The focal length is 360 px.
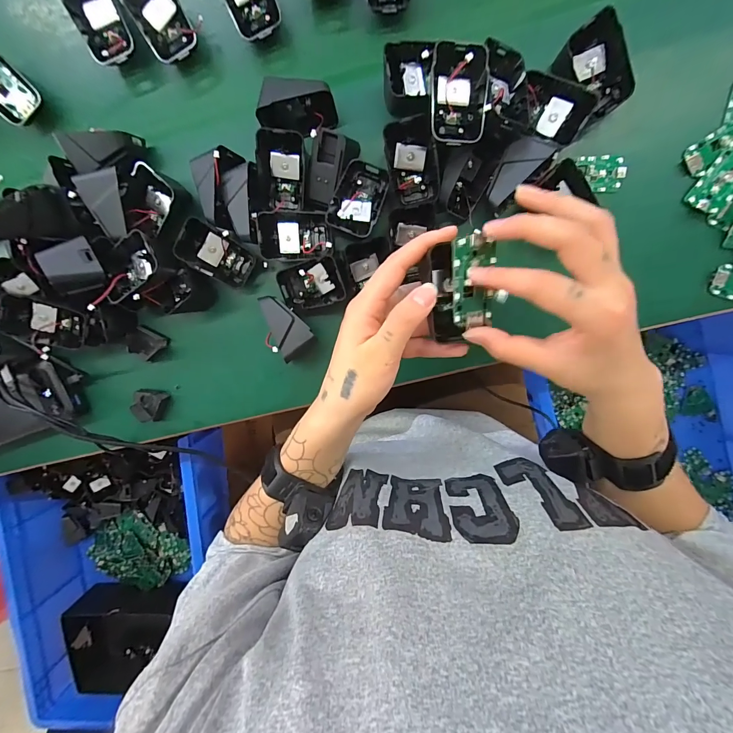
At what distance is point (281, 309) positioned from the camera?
13.58 inches

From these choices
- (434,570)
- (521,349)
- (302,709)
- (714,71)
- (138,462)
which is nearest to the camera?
(302,709)

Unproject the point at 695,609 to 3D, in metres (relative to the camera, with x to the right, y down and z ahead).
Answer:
(0.164, 0.121, 0.177)

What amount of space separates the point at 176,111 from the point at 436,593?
1.605ft

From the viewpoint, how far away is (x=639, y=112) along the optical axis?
32.8cm

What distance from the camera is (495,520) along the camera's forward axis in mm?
235

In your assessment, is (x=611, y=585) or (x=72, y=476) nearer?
(x=611, y=585)

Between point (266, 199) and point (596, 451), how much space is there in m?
0.38

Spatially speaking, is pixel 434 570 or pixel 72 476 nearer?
pixel 434 570

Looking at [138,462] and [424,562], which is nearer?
[424,562]

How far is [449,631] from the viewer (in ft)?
0.58

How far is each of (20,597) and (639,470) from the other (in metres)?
1.04

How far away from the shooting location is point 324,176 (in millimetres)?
332

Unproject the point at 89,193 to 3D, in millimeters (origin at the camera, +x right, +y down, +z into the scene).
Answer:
(-255, -159, 327)

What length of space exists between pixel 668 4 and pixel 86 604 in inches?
51.28

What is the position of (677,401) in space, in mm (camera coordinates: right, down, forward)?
(638, 73, 728)

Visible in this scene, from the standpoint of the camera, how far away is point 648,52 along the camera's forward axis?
1.062ft

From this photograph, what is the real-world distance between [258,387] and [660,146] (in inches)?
18.10

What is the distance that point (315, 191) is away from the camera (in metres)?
0.34

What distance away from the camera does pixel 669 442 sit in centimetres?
28.0

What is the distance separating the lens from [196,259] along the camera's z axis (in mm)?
352

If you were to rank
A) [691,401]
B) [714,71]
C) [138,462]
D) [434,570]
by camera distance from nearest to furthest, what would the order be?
[434,570], [714,71], [138,462], [691,401]

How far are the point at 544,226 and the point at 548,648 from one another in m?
0.22
